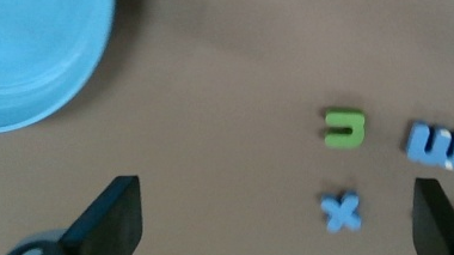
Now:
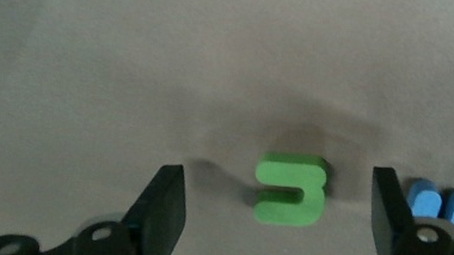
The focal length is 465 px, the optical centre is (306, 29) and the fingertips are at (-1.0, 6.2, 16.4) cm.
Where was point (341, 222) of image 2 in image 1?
[374, 144]
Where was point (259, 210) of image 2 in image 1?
[327, 139]
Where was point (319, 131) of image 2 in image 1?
[359, 95]
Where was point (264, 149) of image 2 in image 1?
[329, 106]
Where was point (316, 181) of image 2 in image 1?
[359, 122]
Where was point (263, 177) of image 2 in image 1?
[329, 122]
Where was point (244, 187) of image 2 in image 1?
[318, 126]
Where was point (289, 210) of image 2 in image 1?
[344, 139]
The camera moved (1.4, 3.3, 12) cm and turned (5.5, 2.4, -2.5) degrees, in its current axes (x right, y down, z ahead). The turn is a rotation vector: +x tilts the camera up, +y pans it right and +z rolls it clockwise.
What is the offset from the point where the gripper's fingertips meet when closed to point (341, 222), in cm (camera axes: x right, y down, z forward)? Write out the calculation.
Match in image 1: (374, 144)
Lens distortion: small, but the parallax is too slight for a reliable depth
Depth by eye ≈ 16.6 cm
Right of the camera = (x − centre x) × depth ÷ focal length = (341 − 306) × 16.6 ÷ 465 = 1.2 cm
Down from the camera = (y − centre y) × depth ÷ focal length = (222 − 29) × 16.6 ÷ 465 = 6.9 cm
From the fingertips = (right, down, depth) − fingertips = (1.2, 6.9, 16.6) − (-1.0, 6.2, 16.4) = (2.2, 0.7, 0.2) cm
Between the fingers? maybe
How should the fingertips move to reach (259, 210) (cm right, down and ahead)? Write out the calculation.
Match in image 1: (327, 139)
Lens distortion: small
With the camera's turn undone = (327, 139) rotated by (-5.5, -2.4, 2.5) degrees = (302, 188)
Parallax in x = 302 − 259 = 43 px
Pixels from centre = 302 − 306 = -4 px
Depth = (focal length × move right − pixels from centre × move ahead) ÷ parallax = (465 × 1.4 − (-4) × 12) ÷ 43 = (651 − (-48)) ÷ 43 = 699 ÷ 43 = 16.3 cm
Right of the camera = (x − centre x) × depth ÷ focal length = (259 − 306) × 16.3 ÷ 465 = -1.6 cm
Down from the camera = (y − centre y) × depth ÷ focal length = (210 − 29) × 16.3 ÷ 465 = 6.3 cm
From the fingertips = (right, down, depth) − fingertips = (-1.6, 6.3, 16.3) − (-1.0, 6.2, 16.4) = (-0.6, 0.1, -0.1) cm
Between the fingers? yes
